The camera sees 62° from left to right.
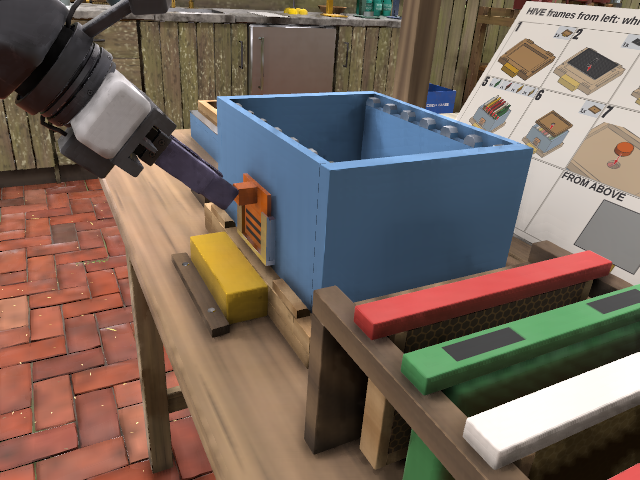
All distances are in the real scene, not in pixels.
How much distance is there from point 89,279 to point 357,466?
1965 mm

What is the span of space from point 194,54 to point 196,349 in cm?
284.9

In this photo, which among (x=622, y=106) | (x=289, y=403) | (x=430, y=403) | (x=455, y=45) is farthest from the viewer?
(x=455, y=45)

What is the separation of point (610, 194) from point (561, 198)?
55 mm

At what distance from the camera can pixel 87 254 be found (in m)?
2.242

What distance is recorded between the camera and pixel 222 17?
2.941 m

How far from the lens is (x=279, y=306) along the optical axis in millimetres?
444

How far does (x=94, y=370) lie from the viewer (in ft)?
5.249

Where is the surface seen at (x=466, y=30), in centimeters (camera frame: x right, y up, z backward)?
(127.4, 182.2, -460.8)

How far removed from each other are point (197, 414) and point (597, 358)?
25.6 cm

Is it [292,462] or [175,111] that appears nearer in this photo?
[292,462]

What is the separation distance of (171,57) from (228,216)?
265.1 cm

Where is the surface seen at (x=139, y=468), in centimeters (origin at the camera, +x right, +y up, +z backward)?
(-44.1, -55.8, -129.4)

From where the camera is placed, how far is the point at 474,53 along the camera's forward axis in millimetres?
4339

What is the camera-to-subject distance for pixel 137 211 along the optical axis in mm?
664

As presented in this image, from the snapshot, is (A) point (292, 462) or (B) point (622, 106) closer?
(A) point (292, 462)

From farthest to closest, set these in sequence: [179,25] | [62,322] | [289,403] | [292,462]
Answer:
[179,25] > [62,322] > [289,403] > [292,462]

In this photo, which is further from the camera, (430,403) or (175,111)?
(175,111)

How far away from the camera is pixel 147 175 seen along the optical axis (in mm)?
783

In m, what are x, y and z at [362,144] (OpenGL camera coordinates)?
(0.052, 0.117, -0.650)

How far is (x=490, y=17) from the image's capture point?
162.72 inches

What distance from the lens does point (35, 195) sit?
2.783 metres

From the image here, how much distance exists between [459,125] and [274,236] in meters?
0.209
